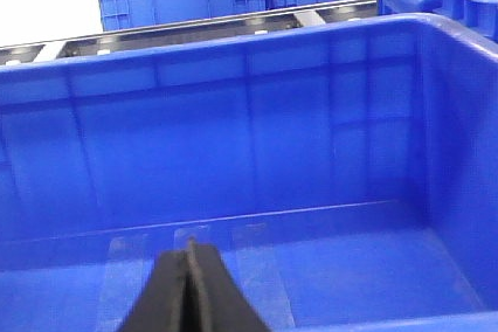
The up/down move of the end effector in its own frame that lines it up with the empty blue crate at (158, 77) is 4.6 centimetres down.
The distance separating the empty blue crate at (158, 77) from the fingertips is 34.3 centimetres.
